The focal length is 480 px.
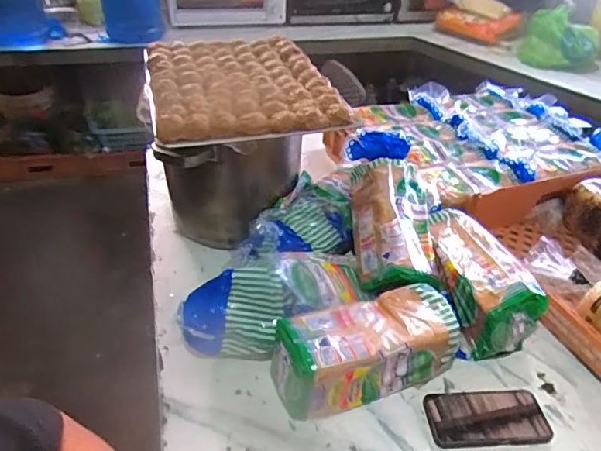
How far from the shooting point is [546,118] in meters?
1.329

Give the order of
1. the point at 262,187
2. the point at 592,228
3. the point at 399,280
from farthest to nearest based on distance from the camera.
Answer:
the point at 592,228
the point at 262,187
the point at 399,280

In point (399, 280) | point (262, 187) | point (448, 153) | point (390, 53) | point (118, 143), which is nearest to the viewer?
point (399, 280)

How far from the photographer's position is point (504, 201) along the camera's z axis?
1021 millimetres

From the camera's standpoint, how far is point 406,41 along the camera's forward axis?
2557 mm

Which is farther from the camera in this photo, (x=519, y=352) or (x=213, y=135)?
(x=519, y=352)

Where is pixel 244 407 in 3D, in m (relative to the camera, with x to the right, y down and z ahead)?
(-0.082, 0.265, 0.695)

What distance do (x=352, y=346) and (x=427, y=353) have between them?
0.129 m

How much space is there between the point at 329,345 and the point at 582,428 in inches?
15.96

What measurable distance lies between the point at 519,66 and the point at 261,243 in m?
2.028

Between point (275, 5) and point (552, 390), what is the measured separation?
7.677 feet

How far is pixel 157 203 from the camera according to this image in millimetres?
1133

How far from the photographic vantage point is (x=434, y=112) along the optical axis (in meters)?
1.341

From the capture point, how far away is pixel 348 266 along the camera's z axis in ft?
2.823

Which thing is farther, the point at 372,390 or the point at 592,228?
the point at 592,228

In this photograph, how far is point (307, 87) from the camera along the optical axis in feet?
2.850

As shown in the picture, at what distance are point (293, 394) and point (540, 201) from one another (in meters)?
0.765

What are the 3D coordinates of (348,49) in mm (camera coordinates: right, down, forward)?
(264, -978, 2637)

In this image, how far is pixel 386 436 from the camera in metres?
0.666

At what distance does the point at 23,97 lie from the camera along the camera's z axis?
2493 mm

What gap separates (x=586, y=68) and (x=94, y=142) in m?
2.384

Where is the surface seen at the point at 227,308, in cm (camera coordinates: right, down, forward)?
(-11.2, 12.6, 72.5)
